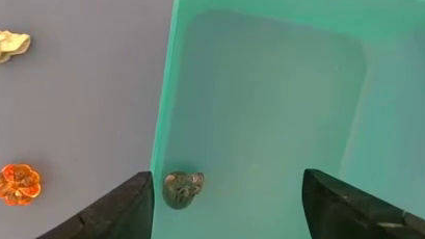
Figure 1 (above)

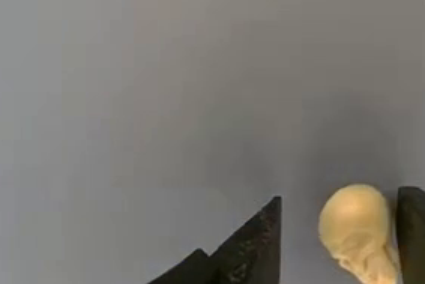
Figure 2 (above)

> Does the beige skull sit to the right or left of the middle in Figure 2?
Right.
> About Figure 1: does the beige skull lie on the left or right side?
Left.
